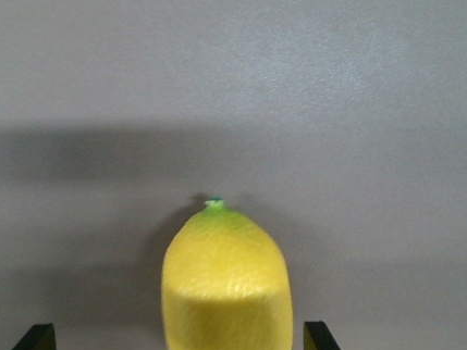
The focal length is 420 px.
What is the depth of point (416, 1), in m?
0.208
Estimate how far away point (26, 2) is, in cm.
20.9
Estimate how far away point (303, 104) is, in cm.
21.6
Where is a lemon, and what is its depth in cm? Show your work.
Pixel: (225, 288)
Opposite edges: (162, 300), (290, 293)
Size in pixels = sqrt((290 - 162)^2 + (300 - 293)^2) = 128 px
Physical size: about 5.6 cm
Distance from the camera = focal length * physical size / size in pixels = 420 * 5.6 / 128 = 18.4 cm
